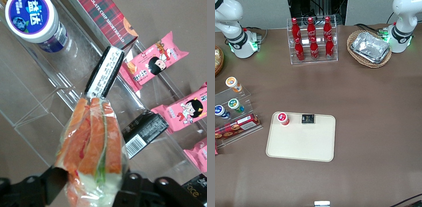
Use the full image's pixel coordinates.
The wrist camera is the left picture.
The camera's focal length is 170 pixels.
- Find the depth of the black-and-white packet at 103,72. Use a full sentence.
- The picture puts the black-and-white packet at 103,72 at a depth of 21.6 cm.
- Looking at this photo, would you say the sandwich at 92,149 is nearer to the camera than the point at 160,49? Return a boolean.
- true
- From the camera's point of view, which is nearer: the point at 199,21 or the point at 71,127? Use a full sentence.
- Checking the point at 199,21 against the point at 71,127, the one with less depth is the point at 71,127.
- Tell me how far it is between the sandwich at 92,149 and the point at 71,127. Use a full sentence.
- The point at 71,127 lies at a distance from the sandwich at 92,149 of about 3.4 cm.
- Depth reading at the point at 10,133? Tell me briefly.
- The point at 10,133 is at a depth of 35.9 cm.
